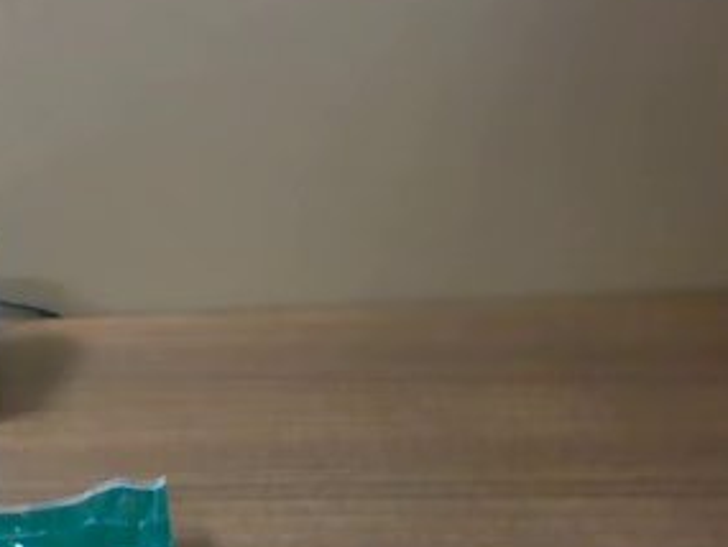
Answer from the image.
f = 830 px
1. How far do you reckon point (121, 479) is from point (726, 292)?
A. 48.5 cm B. 92.8 cm
A
2. what is distance of point (169, 37) to the camera
A. 14.0 cm B. 55.0 cm C. 27.8 cm
B
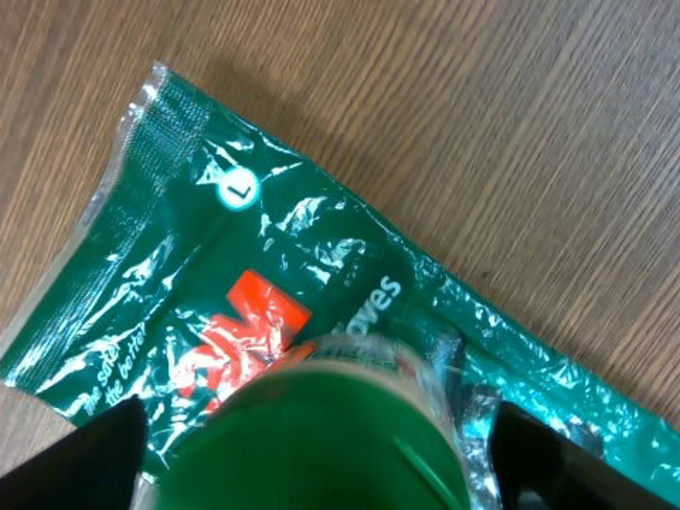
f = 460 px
3. How far do you reckon point (507, 235) is from point (544, 63)?
A. 14.7 cm B. 6.2 cm C. 9.5 cm D. 22.7 cm
B
4. what is distance of point (507, 235) to the camera
A. 16.7 cm B. 4.1 cm C. 8.3 cm
A
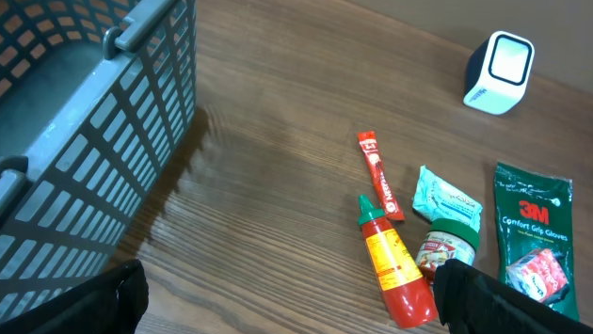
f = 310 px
5. How far do you reckon point (287, 51) is from point (416, 265)?
A. 41.9 cm B. 157.4 cm C. 81.2 cm
A
6. what is distance of point (358, 195) to the camera
A. 143.7 cm B. 48.1 cm C. 248.3 cm D. 83.2 cm
B
